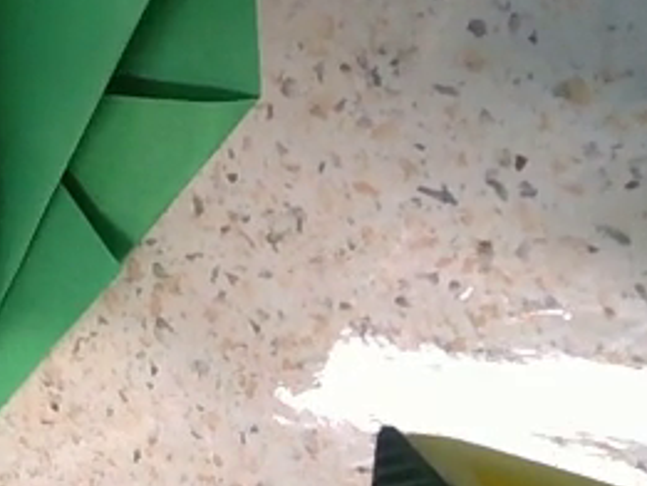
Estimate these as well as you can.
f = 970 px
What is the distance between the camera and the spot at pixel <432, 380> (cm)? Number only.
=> 14.1
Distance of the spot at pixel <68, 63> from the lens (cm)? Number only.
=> 14.4
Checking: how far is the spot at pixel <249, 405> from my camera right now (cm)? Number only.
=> 16.2
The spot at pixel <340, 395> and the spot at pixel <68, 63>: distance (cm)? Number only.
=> 6.5
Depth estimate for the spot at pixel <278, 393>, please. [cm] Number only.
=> 15.8
